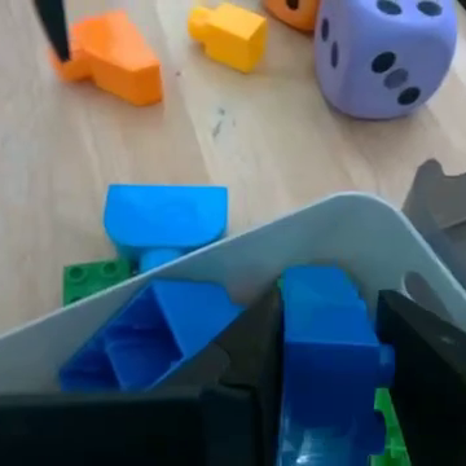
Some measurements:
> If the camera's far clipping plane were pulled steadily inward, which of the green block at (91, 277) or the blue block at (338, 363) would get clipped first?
the green block
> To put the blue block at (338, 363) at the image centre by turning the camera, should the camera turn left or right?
right
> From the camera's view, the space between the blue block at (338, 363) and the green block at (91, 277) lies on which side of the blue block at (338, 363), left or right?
left
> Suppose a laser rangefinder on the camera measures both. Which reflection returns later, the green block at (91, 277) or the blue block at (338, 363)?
the green block
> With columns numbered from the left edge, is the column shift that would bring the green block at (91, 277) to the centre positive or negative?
positive
